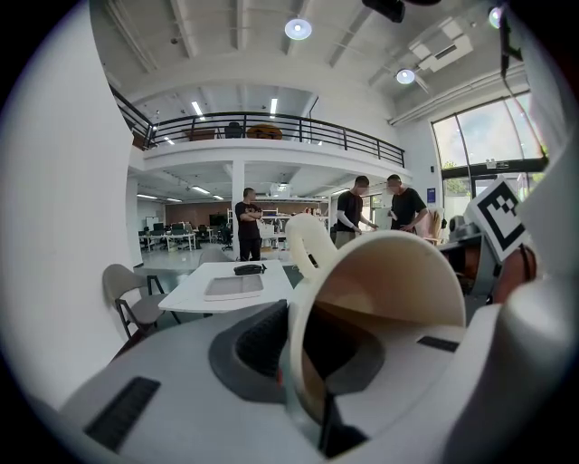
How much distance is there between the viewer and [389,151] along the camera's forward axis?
356.6cm

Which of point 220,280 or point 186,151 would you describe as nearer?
point 220,280

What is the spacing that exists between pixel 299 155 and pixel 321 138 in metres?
1.003

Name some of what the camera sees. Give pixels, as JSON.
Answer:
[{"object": "cup", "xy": [388, 291]}]

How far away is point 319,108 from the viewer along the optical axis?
10.534 feet

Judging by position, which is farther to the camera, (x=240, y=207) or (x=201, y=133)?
(x=201, y=133)

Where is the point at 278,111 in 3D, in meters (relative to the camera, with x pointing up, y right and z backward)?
(4.824, -0.463, -4.305)

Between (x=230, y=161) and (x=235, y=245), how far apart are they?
1.795 m

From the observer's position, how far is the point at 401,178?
3.494 m

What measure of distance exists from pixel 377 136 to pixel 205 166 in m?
5.423

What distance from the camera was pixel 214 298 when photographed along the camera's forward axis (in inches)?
22.79

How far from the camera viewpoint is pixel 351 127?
3.331 meters

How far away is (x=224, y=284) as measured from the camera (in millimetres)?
736

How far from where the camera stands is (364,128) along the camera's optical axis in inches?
133.90

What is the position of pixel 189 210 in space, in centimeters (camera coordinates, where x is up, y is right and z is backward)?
(107.0, -476.4, -557.9)

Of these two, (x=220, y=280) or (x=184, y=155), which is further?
(x=184, y=155)

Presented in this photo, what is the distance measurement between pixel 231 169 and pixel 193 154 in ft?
3.531

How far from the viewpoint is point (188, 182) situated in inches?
166.24
